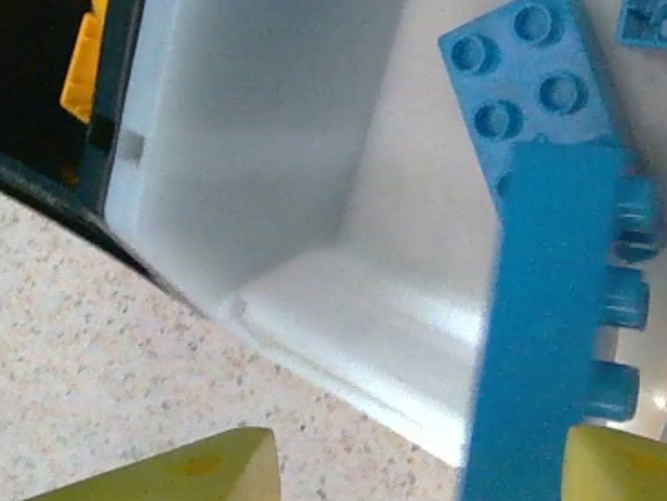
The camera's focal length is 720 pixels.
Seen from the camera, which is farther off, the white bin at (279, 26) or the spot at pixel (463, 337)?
Farther: the spot at pixel (463, 337)
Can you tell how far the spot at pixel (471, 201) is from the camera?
Somewhere near 0.185 metres.
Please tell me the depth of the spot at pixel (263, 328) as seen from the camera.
Its depth is about 0.177 metres.
